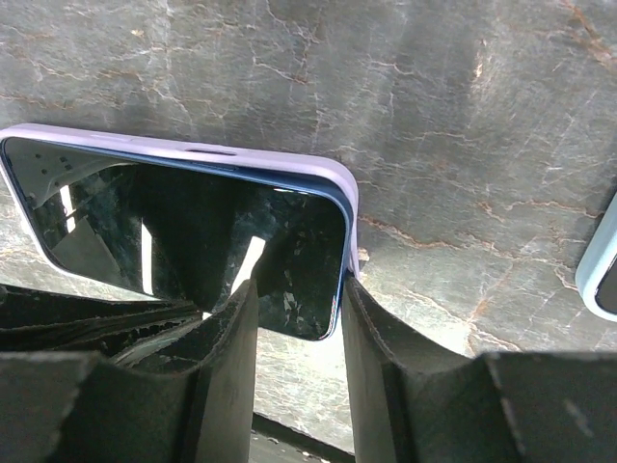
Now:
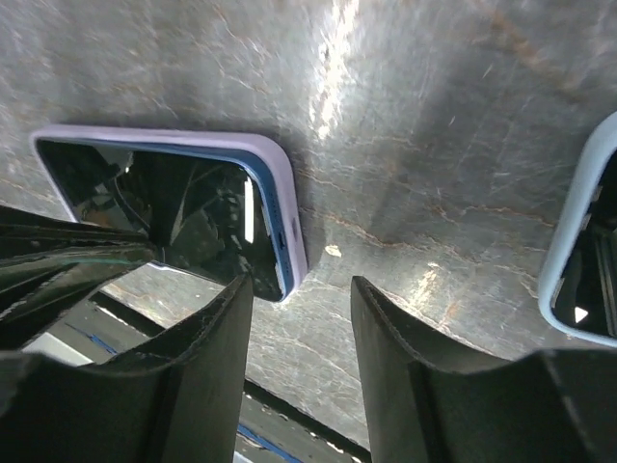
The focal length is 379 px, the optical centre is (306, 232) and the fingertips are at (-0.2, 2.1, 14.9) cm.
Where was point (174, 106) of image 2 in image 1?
[184, 98]
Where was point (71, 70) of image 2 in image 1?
[38, 51]
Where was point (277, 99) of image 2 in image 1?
[319, 91]
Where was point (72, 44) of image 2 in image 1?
[45, 19]
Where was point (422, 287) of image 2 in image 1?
[454, 286]
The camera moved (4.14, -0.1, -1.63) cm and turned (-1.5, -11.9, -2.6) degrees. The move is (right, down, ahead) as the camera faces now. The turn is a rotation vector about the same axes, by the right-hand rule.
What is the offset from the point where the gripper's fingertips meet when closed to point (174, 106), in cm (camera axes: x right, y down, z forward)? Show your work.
In image 1: (184, 98)
Lens distortion: small
Corrected for the turn = (184, 98) rotated by (1.5, 11.9, 2.6) degrees = (272, 89)
Shift in x = 272 - 174 = 98 px
Pixels from centre = 272 - 306 = -34 px
Depth = (focal length * move right - pixels from centre * move ahead) / shift = (379 * 4.14 - (-34) * (-1.63)) / 98 = (1569.06 - 55.42) / 98 = 1513.64 / 98 = 15.4 cm
Right of the camera = (x - centre x) * depth / focal length = (174 - 306) * 15.4 / 379 = -5.4 cm
Down from the camera = (y - centre y) * depth / focal length = (106 - 232) * 15.4 / 379 = -5.1 cm
Offset = (right, down, depth) - fingertips = (-5.4, -5.1, 15.4) - (-0.2, 2.1, 14.9) = (-5.2, -7.2, 0.5) cm
Is that point where the fingertips would close? no
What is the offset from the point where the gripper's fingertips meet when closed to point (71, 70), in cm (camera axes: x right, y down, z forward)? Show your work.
In image 1: (38, 51)
Lens distortion: small
Corrected for the turn = (38, 51) rotated by (1.5, 11.9, 2.6) degrees = (147, 50)
Shift in x = 147 - 71 = 76 px
Pixels from centre = 147 - 306 = -159 px
Depth = (focal length * move right - pixels from centre * move ahead) / shift = (379 * 4.14 - (-159) * (-1.63)) / 76 = (1569.06 - 259.17) / 76 = 1309.89 / 76 = 17.2 cm
Right of the camera = (x - centre x) * depth / focal length = (71 - 306) * 17.2 / 379 = -10.7 cm
Down from the camera = (y - centre y) * depth / focal length = (70 - 232) * 17.2 / 379 = -7.4 cm
Offset = (right, down, depth) - fingertips = (-10.7, -7.4, 17.2) - (-0.2, 2.1, 14.9) = (-10.5, -9.5, 2.3) cm
Is that point where the fingertips would close? no
